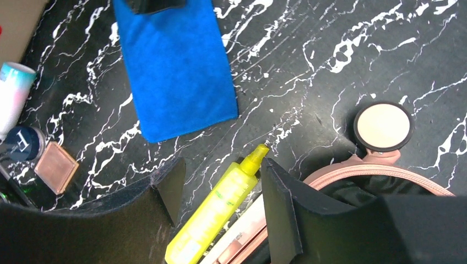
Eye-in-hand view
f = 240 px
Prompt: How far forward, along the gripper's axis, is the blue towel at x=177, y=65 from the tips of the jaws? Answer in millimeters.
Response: 217mm

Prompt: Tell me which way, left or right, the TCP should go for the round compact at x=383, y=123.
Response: right

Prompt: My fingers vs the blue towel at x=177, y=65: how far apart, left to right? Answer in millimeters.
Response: left by 71mm

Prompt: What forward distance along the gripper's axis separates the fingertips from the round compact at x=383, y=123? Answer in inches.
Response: 3.2in

